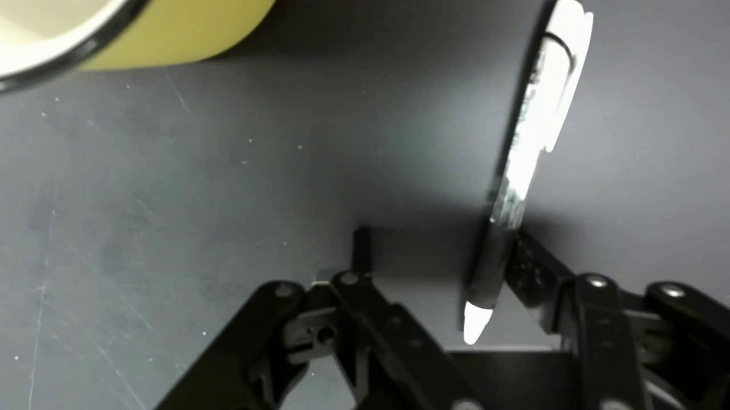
Between the pen seen at 530,143 and the surface at 570,389, the more distant from the lens is the pen seen at 530,143.
Of the pair the surface at 136,234 and the surface at 307,347, the one farther out is the surface at 136,234.
In the depth comparison of the surface at 317,386 and the surface at 227,152, the closer one is the surface at 227,152.
From where the picture was taken, the surface at 479,281 is about 17cm away.
Measured point to point, the surface at 136,234 and the pen seen at 530,143 are 16cm apart.
